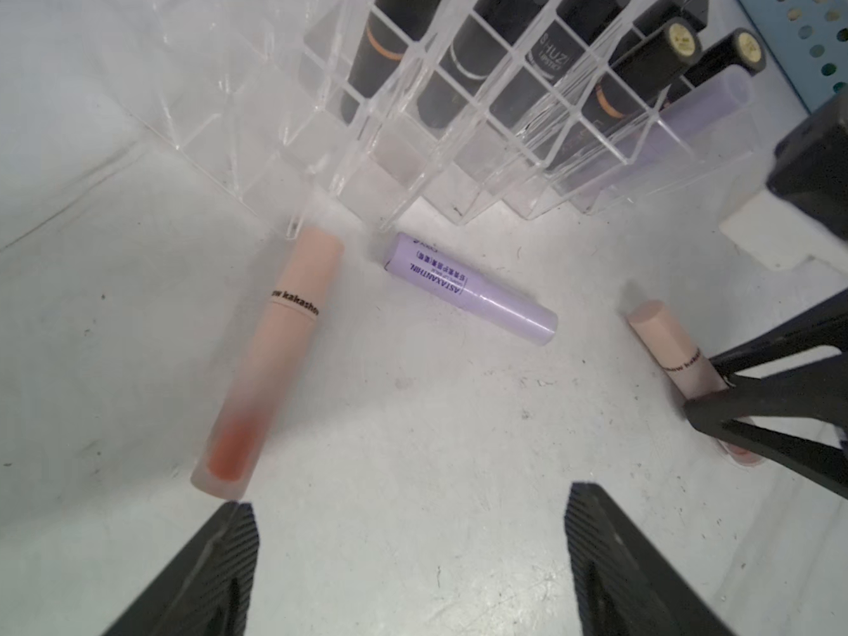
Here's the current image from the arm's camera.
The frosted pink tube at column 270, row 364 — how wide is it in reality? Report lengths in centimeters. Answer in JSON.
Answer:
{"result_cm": 1.9}
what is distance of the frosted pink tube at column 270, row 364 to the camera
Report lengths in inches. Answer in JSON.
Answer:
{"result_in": 5.9}
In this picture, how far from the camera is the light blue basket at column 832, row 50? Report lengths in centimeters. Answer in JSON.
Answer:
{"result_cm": 28.6}
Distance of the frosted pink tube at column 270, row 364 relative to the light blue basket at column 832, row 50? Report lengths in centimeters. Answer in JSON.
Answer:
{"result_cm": 40.3}
